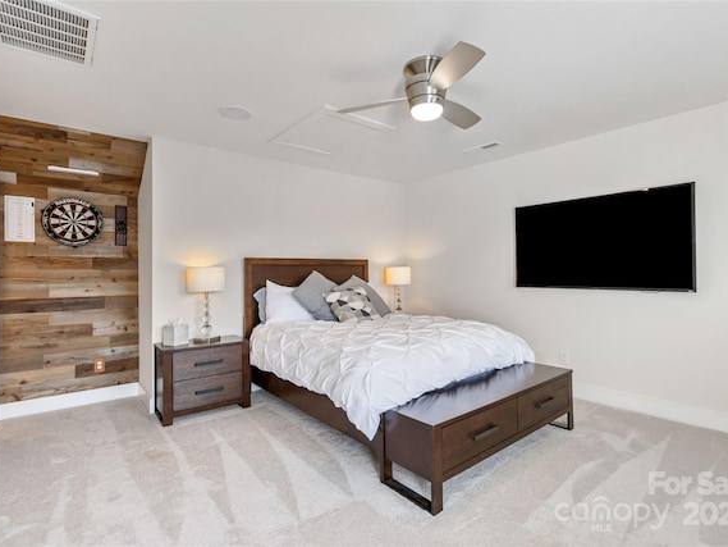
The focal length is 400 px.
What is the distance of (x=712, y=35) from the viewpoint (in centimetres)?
210

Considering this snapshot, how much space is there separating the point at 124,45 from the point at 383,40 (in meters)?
1.43

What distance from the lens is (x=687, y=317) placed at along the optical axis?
3.12 m

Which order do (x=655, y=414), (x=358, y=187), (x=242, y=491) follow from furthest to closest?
(x=358, y=187) > (x=655, y=414) > (x=242, y=491)

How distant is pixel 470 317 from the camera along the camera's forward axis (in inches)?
185

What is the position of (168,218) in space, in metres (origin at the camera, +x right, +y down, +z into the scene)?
(-1.82, -0.51, 3.71)

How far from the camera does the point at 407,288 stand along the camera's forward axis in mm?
5595

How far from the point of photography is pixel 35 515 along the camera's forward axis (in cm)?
205

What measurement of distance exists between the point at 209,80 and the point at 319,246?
2.40 metres

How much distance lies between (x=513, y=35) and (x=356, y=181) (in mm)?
3159

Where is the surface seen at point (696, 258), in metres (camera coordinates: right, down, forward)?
(2.61, -0.12, 3.06)

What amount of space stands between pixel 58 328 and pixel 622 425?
4.99 metres

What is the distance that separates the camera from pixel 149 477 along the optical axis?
94.8 inches

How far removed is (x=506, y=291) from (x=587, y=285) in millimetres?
865

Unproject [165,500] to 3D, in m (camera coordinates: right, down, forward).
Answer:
(-1.07, 1.22, 2.16)

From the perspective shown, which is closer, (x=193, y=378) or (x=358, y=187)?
(x=193, y=378)

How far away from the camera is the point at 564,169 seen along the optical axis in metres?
3.84

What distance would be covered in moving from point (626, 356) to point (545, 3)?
9.72 feet

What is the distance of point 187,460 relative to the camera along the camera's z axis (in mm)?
2619

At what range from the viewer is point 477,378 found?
2820mm

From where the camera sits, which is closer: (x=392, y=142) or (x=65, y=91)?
(x=65, y=91)

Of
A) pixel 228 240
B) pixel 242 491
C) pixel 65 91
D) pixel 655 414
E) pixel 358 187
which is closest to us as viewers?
pixel 242 491

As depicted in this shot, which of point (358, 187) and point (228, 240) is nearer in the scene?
point (228, 240)
